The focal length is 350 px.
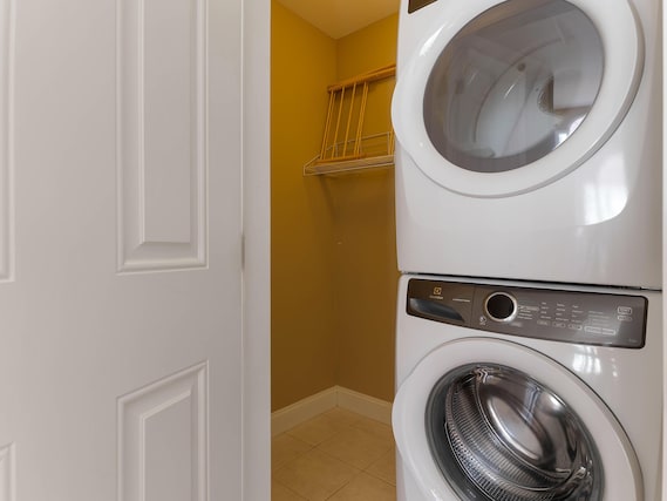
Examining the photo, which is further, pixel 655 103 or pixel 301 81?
pixel 301 81

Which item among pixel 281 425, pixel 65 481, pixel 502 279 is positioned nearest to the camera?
pixel 65 481

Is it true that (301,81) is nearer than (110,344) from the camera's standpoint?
No

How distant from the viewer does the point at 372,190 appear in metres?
2.18

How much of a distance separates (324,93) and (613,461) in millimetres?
2249

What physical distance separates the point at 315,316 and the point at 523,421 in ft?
4.98

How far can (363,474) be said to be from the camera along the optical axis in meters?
1.67

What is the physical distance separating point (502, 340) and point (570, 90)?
522 mm

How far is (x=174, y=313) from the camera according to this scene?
2.10ft

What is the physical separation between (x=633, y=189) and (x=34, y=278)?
3.03 feet

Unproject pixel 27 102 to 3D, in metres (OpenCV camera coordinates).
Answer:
(-0.38, -0.18, 0.43)

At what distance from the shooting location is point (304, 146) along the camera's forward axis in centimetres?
219

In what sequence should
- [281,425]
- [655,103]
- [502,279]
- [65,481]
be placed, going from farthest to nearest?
[281,425]
[502,279]
[655,103]
[65,481]

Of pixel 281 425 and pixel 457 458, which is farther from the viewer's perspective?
pixel 281 425

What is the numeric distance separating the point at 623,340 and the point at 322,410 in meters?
1.95

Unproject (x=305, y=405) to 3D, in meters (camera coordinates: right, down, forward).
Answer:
(-0.17, 0.95, 2.18)

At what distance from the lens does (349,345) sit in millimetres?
2314

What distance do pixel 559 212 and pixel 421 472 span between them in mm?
654

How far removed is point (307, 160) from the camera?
87.1 inches

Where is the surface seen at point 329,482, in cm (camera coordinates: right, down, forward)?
(-2, 106, 161)

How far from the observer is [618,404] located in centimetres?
62

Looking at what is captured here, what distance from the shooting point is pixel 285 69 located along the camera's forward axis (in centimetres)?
203

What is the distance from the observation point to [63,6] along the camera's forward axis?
465 mm
